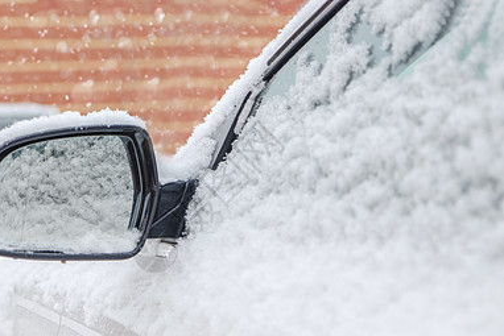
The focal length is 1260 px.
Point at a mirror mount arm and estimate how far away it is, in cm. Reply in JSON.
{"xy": [172, 210], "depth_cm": 144.7}
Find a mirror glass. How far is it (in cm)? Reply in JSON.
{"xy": [62, 198], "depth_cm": 149.5}
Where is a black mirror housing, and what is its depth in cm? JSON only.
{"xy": [13, 146], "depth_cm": 146.9}
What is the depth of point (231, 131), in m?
1.465
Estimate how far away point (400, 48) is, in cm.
122.4
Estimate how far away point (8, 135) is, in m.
1.467
